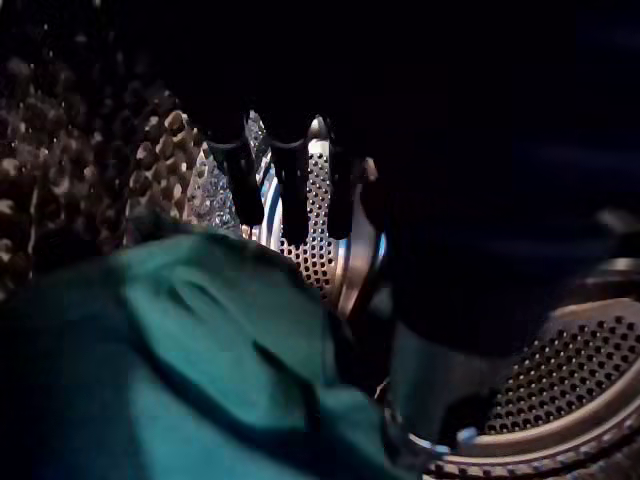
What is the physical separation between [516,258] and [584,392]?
410 millimetres

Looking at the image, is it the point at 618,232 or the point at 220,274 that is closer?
the point at 618,232

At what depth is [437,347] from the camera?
0.060 metres

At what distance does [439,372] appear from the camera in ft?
0.206

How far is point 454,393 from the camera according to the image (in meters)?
0.065

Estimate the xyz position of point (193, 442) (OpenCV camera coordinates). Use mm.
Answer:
(-44, 63, 100)

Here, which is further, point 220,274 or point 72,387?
point 220,274

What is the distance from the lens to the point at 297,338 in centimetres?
13.1

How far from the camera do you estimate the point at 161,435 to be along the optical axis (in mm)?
99

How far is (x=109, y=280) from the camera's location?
0.384 feet

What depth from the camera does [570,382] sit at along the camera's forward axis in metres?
0.339

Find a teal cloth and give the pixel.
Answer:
(201, 360)

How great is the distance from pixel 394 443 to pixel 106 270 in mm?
119

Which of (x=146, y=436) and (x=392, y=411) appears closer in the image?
(x=392, y=411)

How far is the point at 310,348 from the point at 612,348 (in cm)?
36.6

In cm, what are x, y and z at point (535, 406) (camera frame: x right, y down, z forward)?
(24.6, 18.5, 35.7)

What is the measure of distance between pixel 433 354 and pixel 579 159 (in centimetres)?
4.1

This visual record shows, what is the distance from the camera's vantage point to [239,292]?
133 millimetres
